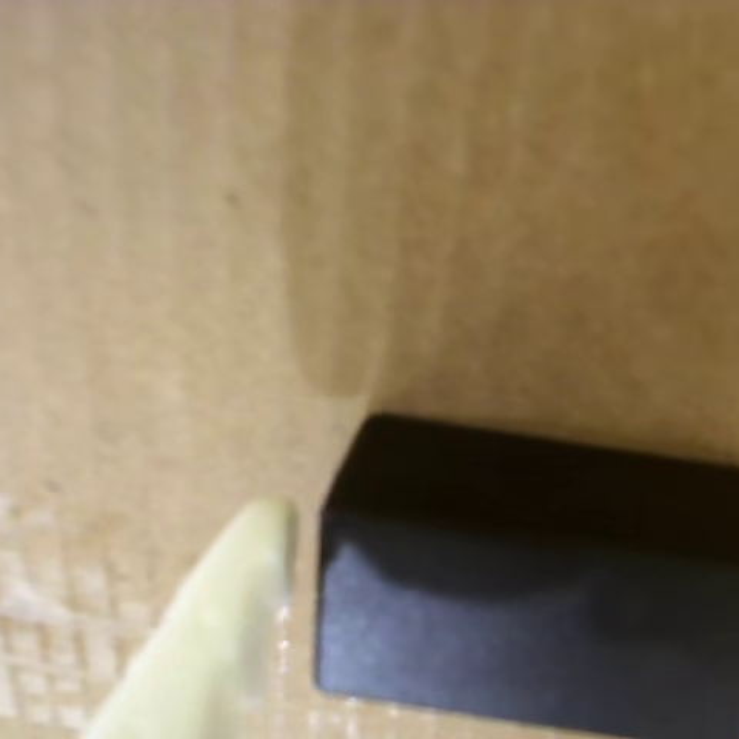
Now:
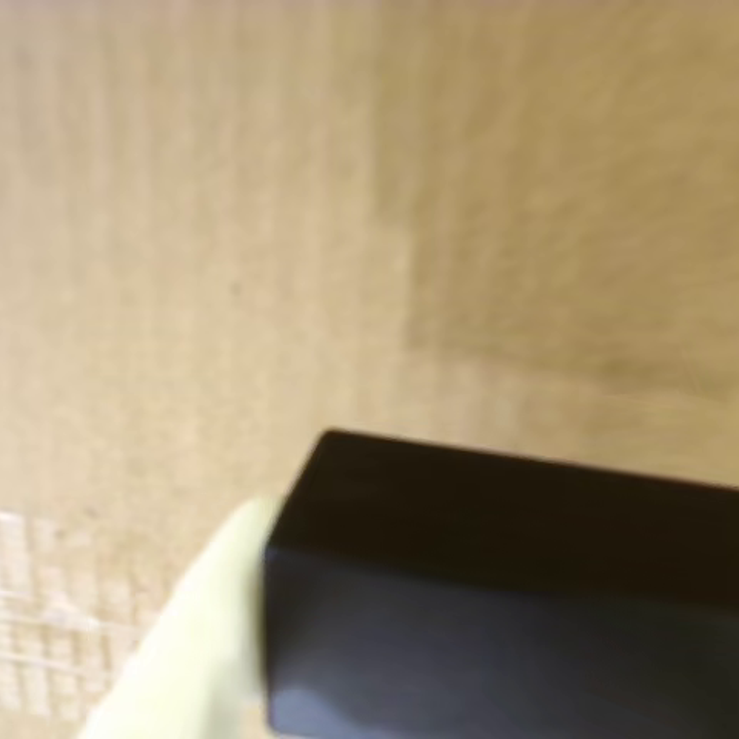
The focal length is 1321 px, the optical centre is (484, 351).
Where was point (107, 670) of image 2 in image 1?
[82, 668]
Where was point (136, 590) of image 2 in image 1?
[114, 579]
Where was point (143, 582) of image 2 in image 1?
[123, 570]
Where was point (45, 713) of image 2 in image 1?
[10, 714]
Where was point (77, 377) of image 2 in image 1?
[24, 317]
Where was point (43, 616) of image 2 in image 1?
[1, 606]
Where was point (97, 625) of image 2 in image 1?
[69, 618]
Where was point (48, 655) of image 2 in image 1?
[9, 650]
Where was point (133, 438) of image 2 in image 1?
[101, 394]
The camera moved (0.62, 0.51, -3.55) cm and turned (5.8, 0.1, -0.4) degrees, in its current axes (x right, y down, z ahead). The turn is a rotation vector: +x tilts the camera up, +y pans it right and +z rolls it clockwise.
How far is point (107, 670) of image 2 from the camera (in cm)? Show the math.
Match in image 1: (82, 668)
Lens distortion: small
With the camera's turn undone = (82, 668) rotated by (-5.8, -0.1, 0.4) degrees = (65, 811)
Parallax in y = 811 − 670 = 141 px
Pixels from centre = 811 − 351 = 460 px
Depth = (focal length × move down − pixels from centre × move ahead) / parallax = (1321 × 0.51 − 460 × (-3.55)) / 141 = (673.71 − (-1633)) / 141 = 2306.71 / 141 = 16.4 cm
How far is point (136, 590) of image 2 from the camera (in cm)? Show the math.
Match in image 1: (114, 579)
Lens distortion: small
With the camera's turn undone = (114, 579) rotated by (-5.8, -0.1, 0.4) degrees = (101, 717)
Parallax in y = 717 − 590 = 127 px
Pixels from centre = 717 − 351 = 366 px
Depth = (focal length × move down − pixels from centre × move ahead) / parallax = (1321 × 0.51 − 366 × (-3.55)) / 127 = (673.71 − (-1299.3)) / 127 = 1973.01 / 127 = 15.5 cm
